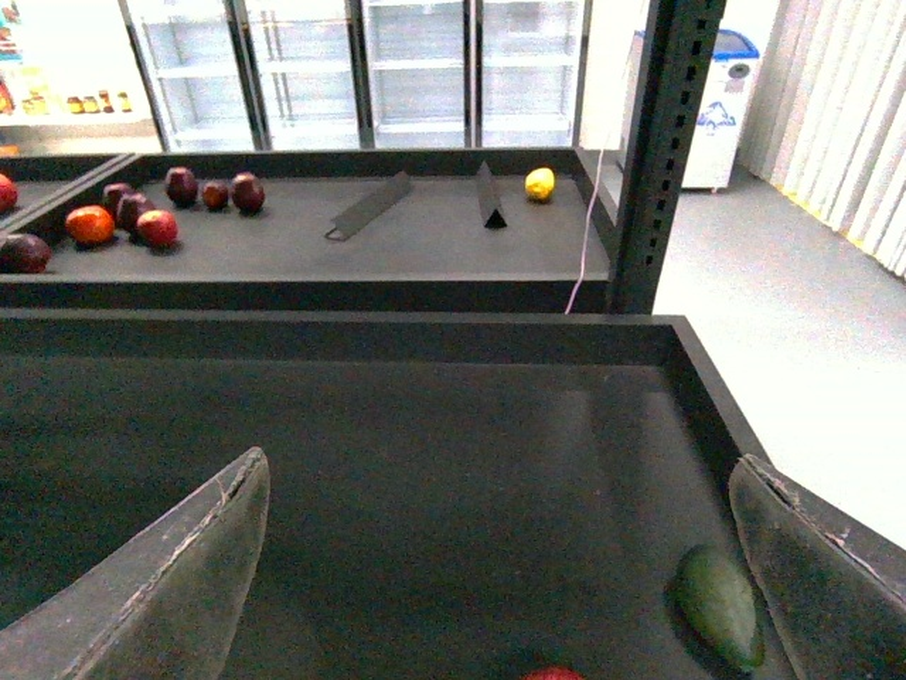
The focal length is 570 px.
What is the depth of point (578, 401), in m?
0.744
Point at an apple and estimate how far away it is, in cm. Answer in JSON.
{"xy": [180, 183], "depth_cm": 137.3}
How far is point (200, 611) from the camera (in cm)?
7.7
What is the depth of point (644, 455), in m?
0.661
